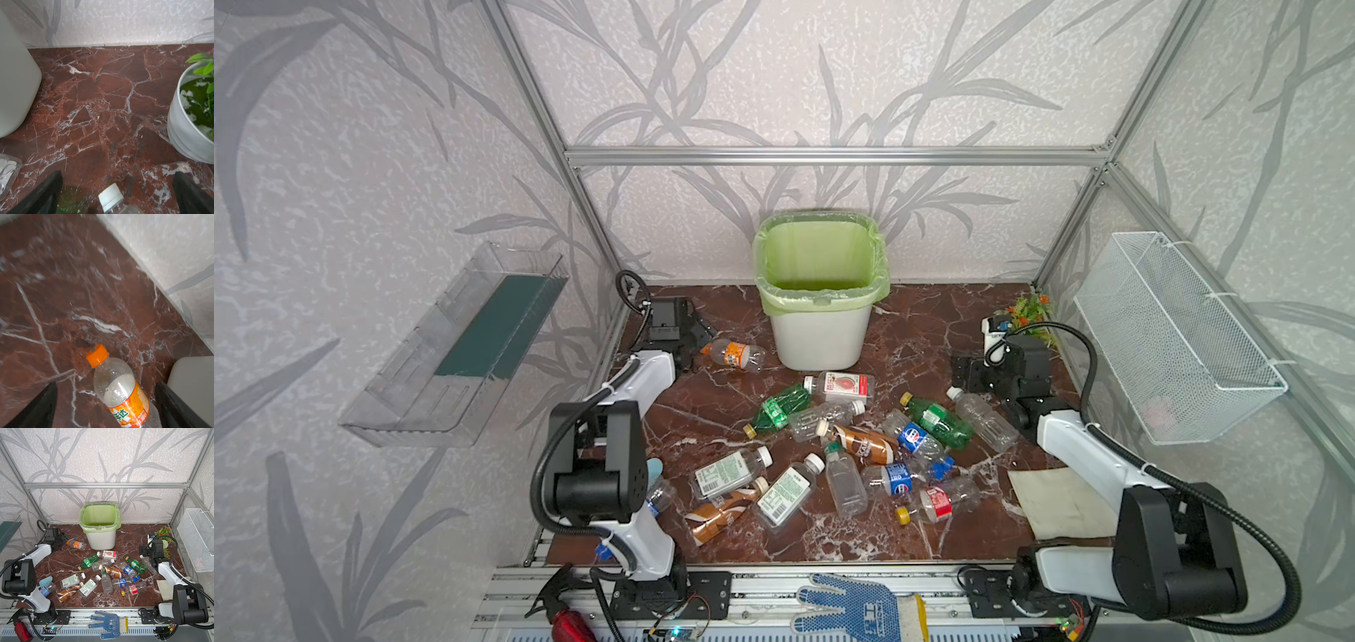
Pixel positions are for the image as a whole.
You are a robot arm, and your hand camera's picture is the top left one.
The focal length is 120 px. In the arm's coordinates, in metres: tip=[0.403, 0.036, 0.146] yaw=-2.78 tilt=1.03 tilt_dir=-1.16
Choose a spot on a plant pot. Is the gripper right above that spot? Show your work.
Plant pot: pixel (182, 129)
Where the gripper would land: (121, 183)
Gap right in the image ≈ 0.081 m
Gap up in the image ≈ 0.051 m
Image right, in the arm's axes = (cos(yaw), sin(yaw)) = (cos(-2.78), sin(-2.78)) = (-0.935, -0.354)
Image up, in the arm's axes = (-sin(yaw), cos(yaw)) = (0.354, -0.935)
Move = gap right × image right + gap up × image up = 0.081 × (-0.935, -0.354) + 0.051 × (0.354, -0.935) = (-0.058, -0.076) m
Goal = tip + move = (0.403, 0.036) + (-0.058, -0.076) = (0.345, -0.040) m
Length of the move = √((-0.058)² + (-0.076)²) = 0.096 m
Lined up (within 0.02 m)? 0.096 ≥ 0.02, so no
